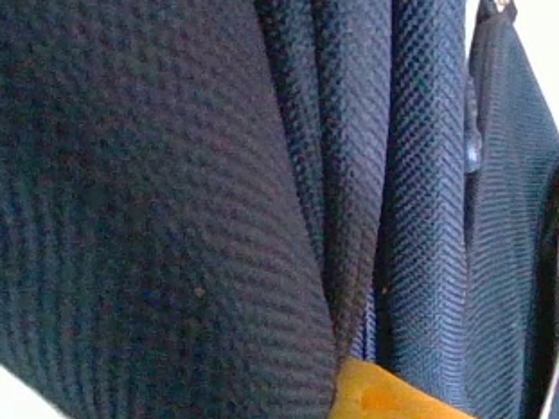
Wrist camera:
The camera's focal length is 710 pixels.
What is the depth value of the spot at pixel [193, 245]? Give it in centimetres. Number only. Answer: 5.8
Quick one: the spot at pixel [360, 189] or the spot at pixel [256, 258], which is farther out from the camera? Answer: spot at pixel [360, 189]
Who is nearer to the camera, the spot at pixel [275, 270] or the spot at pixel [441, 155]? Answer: spot at pixel [275, 270]
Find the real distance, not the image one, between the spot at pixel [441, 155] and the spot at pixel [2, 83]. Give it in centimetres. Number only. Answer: 6.5
